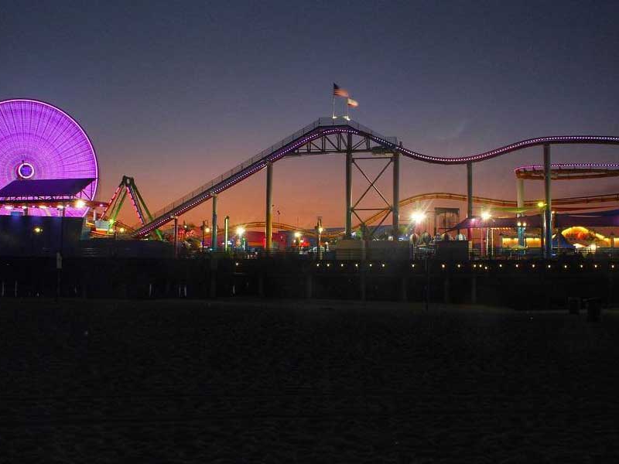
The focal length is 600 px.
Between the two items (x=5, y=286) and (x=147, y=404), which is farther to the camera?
(x=5, y=286)

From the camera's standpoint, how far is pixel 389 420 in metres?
7.67

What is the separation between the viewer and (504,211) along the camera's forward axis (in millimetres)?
59017

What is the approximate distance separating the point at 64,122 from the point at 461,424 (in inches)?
2403

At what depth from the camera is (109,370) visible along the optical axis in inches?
424

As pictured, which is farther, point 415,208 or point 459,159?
point 415,208

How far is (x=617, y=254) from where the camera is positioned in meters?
44.5

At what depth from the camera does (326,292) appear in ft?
123

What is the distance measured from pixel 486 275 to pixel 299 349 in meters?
24.7

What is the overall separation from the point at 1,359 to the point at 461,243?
103 feet

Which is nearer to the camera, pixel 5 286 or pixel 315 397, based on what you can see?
pixel 315 397

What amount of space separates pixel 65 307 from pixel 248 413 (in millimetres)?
20652

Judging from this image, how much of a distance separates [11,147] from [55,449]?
61.4 m

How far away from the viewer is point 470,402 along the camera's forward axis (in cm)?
858

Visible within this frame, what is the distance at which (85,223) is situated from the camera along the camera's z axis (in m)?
45.6

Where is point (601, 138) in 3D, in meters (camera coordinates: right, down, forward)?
(23.25, -7.42, 47.80)

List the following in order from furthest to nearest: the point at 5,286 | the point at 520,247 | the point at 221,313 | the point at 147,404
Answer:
the point at 520,247 → the point at 5,286 → the point at 221,313 → the point at 147,404

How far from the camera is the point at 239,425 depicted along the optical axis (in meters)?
7.31

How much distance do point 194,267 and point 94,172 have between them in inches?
1101

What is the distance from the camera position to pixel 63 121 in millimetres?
60793

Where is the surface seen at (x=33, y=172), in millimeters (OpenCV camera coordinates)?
(-27691, -6020, 61117)

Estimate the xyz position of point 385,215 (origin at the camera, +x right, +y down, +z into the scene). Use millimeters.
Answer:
(6692, -1458, 52973)

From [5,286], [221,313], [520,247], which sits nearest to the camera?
[221,313]
